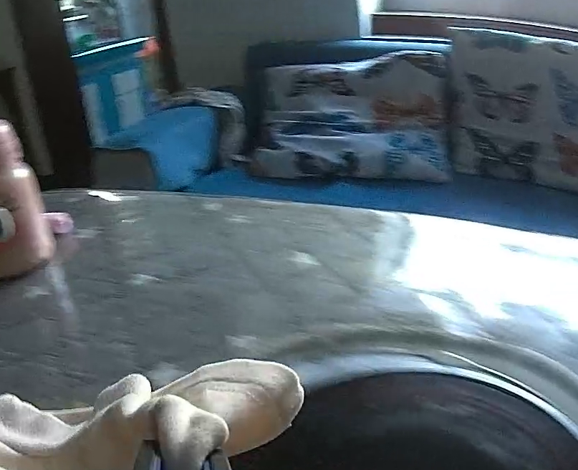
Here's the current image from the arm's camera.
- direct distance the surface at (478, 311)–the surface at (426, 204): 105.3 cm
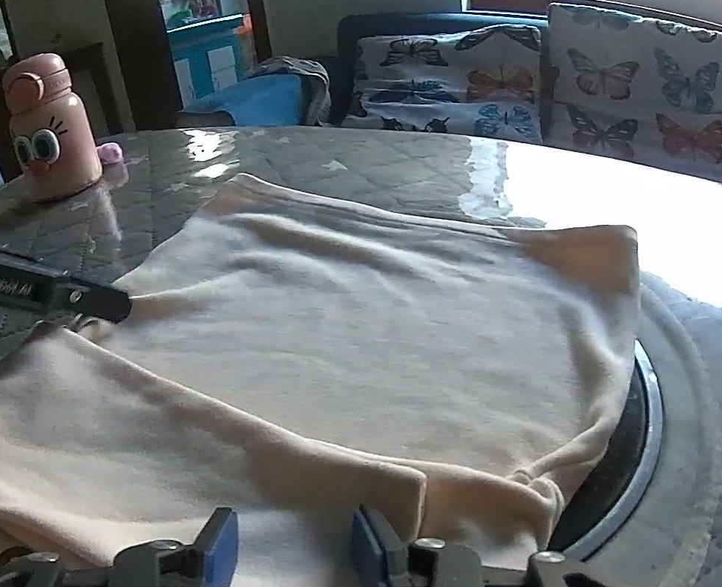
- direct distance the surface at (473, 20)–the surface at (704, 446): 177.2 cm
